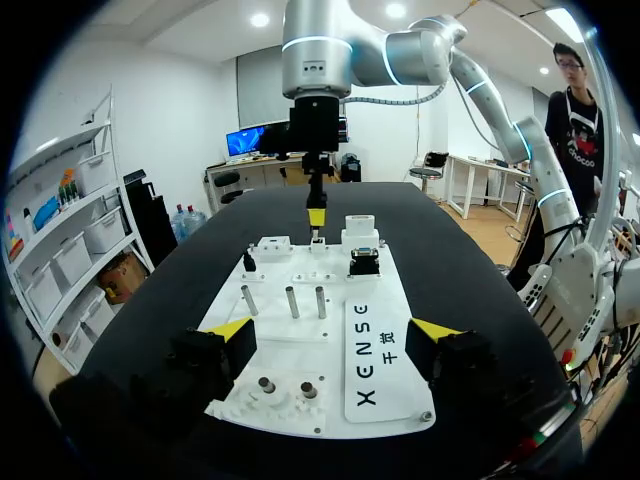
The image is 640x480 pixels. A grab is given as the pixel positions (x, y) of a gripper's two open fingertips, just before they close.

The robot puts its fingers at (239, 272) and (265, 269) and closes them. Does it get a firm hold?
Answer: Yes

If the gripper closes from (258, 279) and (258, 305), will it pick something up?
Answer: No

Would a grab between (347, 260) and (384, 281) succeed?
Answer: Yes

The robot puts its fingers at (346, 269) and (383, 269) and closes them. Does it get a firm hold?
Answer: Yes

